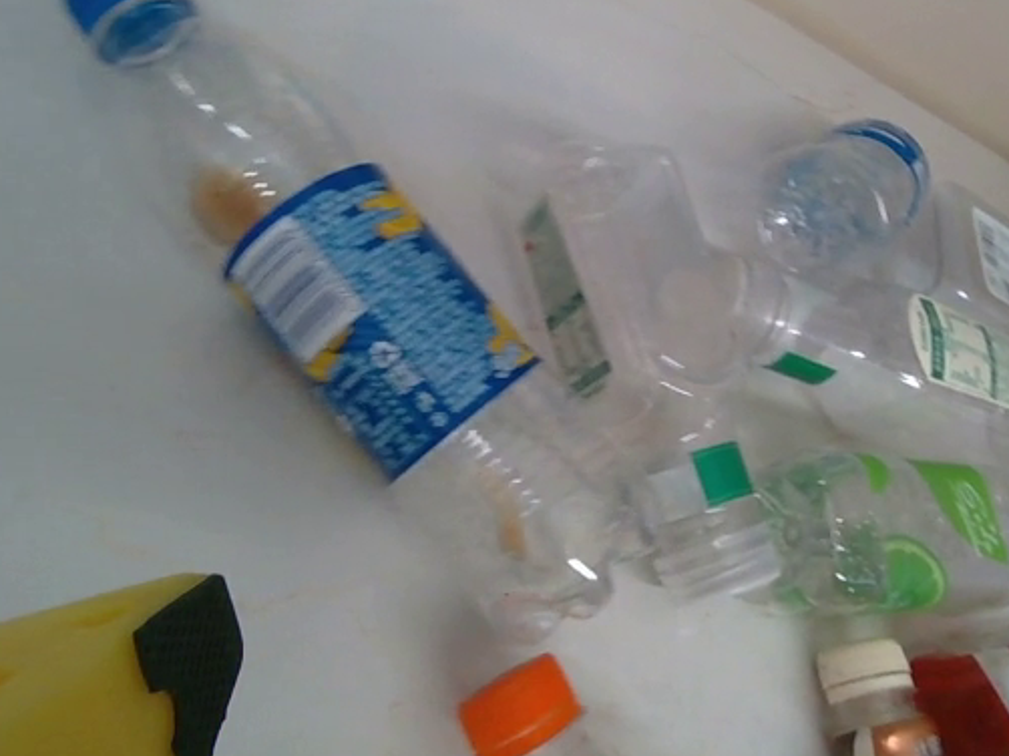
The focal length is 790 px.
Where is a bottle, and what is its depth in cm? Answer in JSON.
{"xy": [419, 364], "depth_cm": 20.9}
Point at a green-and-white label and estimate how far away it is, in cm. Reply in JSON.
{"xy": [967, 358], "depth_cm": 33.4}
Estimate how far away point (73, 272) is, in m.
0.22
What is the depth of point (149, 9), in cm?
22.7
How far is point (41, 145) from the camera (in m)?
0.23
